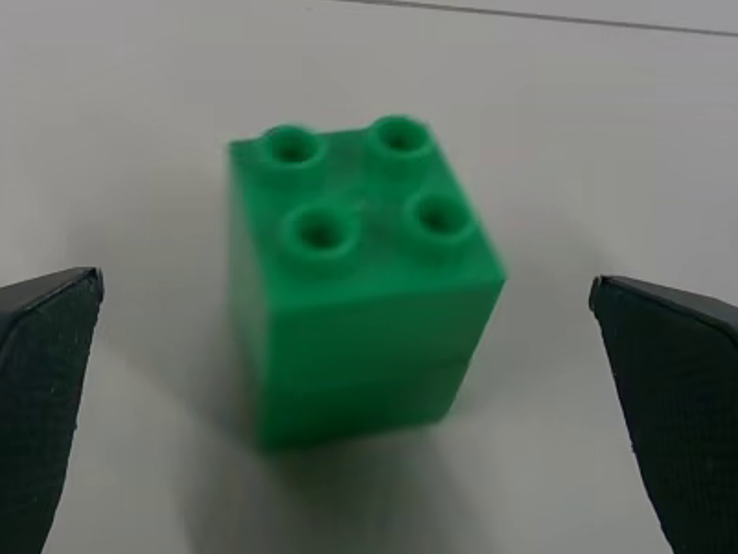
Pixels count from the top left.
Input: As seen in the photo, which lies farther from the camera: the spot at pixel 57,302 or the spot at pixel 0,219? Reply in plain English.
Output: The spot at pixel 0,219 is the more distant one.
Input: For this image, determine the depth of the green cube at 361,278. Reply in plain English.
Output: It's 9.6 cm away.
Input: Tell me if the spot at pixel 304,253 is farther away than the spot at pixel 461,479.
Output: Nope
Input: Give me the direct distance from the spot at pixel 41,442 to the green cube at 361,278. Reply in plain English.
Output: They're about 4.3 cm apart.
Input: Tell me how far into the scene the spot at pixel 685,479 sits, measured from the camera. Reply in plain English.
Output: Roughly 8.2 cm.
Input: i need the depth for the spot at pixel 41,442
Reply in plain English.
Output: It's 7.3 cm away.
Input: Could you estimate how far the spot at pixel 670,380 is from the camera? Reply in plain English.
Output: The spot at pixel 670,380 sits about 8.6 cm away.
Input: Now find how far the spot at pixel 57,302 is from the spot at pixel 304,253. Reply in plain English.
Output: Estimated: 3.1 cm.
